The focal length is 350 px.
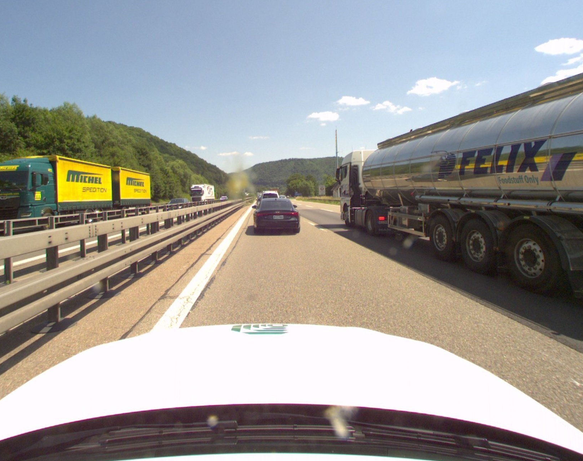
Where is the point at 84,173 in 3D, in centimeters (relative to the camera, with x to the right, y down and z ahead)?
(-1302, -345, 2028)

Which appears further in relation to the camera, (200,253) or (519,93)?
(200,253)

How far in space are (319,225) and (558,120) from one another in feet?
40.8

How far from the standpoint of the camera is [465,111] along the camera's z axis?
8.48 m

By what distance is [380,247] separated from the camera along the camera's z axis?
1038 cm

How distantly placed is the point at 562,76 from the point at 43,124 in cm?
5402

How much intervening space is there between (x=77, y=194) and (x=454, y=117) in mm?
19991

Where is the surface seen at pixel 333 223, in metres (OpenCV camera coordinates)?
(2.10, -0.41, 18.55)

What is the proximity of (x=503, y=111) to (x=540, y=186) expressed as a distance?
1.94 metres

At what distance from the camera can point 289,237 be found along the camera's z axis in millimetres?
12690

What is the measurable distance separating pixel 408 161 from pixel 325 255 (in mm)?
3779

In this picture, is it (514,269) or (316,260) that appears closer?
(514,269)

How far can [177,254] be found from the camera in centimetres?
898

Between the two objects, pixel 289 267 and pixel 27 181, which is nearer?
pixel 289 267

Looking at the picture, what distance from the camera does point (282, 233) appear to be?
1388 centimetres

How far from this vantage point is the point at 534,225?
587 centimetres

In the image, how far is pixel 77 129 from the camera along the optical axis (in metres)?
47.5

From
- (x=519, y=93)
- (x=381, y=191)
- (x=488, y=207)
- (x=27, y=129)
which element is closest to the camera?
(x=519, y=93)

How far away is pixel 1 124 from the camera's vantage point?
3672cm

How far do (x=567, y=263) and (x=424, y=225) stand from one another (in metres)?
7.14

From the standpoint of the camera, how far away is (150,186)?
33.5 m

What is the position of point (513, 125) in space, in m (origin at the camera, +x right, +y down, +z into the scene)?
(3.84, -1.84, 6.38)

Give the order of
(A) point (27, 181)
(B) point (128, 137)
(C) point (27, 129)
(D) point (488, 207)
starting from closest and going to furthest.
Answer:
1. (D) point (488, 207)
2. (A) point (27, 181)
3. (C) point (27, 129)
4. (B) point (128, 137)
